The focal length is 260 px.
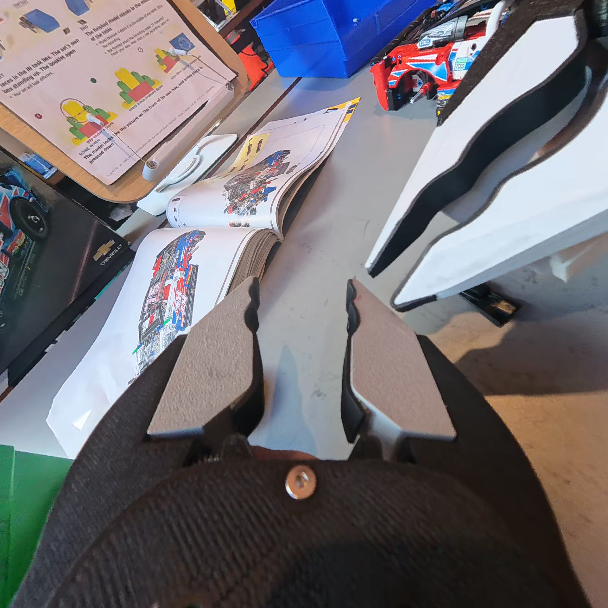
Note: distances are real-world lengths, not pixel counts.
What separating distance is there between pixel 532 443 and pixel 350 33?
0.518 metres

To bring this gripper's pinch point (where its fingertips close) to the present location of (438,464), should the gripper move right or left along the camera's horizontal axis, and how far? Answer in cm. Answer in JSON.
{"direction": "right", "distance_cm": 3.0}

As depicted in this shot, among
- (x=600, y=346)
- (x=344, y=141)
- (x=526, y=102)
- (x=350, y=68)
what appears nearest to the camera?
(x=526, y=102)

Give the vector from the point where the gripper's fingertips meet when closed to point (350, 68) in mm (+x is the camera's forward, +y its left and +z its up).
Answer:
(251, -74, 356)

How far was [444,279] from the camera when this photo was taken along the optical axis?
0.288 feet

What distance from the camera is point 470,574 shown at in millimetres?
39

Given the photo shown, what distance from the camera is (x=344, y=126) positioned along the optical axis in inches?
13.32

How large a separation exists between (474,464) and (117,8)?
24.50 inches

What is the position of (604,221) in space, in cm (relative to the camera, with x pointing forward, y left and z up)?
(6.6, -7.8, 2.1)

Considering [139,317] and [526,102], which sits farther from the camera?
[139,317]

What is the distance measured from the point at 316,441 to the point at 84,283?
47.4 cm

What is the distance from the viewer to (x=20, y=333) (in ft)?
1.291

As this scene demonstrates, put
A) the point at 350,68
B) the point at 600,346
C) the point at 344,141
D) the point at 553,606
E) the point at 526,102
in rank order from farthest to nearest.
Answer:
the point at 350,68
the point at 344,141
the point at 600,346
the point at 526,102
the point at 553,606

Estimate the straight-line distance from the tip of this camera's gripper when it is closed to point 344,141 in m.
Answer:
0.256

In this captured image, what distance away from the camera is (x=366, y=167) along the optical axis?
0.273 m

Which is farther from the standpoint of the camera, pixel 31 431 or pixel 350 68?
pixel 350 68

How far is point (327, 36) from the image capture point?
14.92 inches

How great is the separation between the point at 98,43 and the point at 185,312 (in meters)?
0.418

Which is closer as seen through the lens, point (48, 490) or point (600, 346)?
point (600, 346)

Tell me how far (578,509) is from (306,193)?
0.998 feet

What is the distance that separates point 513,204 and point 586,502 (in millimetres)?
120

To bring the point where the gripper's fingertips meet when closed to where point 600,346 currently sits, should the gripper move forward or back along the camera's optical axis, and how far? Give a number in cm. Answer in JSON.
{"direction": "back", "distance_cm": 3.1}

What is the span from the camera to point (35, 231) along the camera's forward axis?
363mm

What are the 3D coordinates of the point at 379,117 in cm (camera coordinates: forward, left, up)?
(31.2, -9.2, 22.9)

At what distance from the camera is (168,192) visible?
498mm

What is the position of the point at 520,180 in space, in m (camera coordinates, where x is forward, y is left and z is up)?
(0.075, -0.064, 0.036)

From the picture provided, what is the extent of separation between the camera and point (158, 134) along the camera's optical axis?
0.375 m
